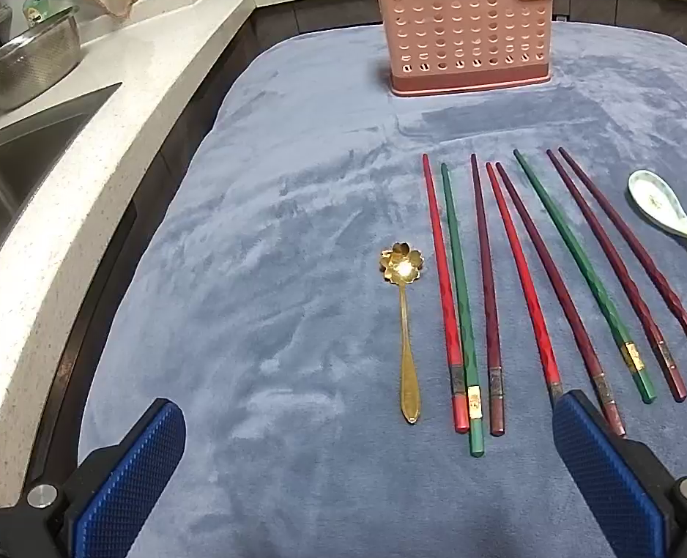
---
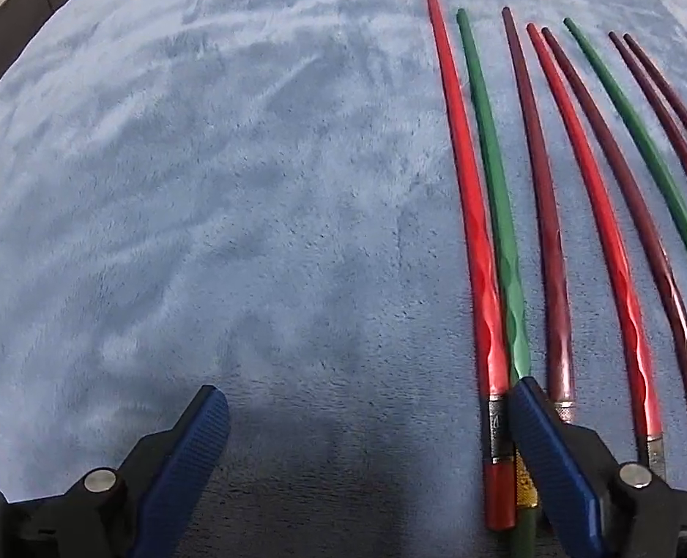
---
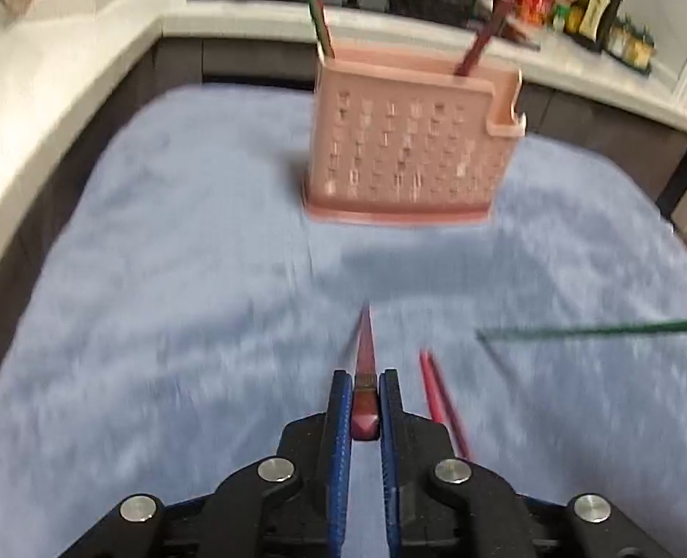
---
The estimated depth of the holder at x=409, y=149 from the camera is 356 millimetres.
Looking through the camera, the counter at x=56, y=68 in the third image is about 458 millimetres away.
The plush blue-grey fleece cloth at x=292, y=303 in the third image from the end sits 303 millimetres from the camera.
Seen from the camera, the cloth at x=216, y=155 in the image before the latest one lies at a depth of 151 millimetres.
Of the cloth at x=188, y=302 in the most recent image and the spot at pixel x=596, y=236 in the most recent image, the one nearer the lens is the cloth at x=188, y=302 in the most recent image.
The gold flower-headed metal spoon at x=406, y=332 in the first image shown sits 273 millimetres from the camera.
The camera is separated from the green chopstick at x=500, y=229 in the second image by 143 millimetres.
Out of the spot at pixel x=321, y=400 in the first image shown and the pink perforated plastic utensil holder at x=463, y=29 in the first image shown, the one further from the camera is the pink perforated plastic utensil holder at x=463, y=29 in the first image shown.
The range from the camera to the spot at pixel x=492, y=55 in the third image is 751 millimetres.
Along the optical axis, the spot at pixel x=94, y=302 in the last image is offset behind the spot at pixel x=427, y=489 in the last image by 232 millimetres.
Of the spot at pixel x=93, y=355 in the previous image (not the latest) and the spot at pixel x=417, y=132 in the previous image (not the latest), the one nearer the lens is the spot at pixel x=93, y=355 in the previous image (not the latest).
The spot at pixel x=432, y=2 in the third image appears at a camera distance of 898 millimetres.
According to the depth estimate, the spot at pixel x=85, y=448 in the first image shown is 263 millimetres from the camera.
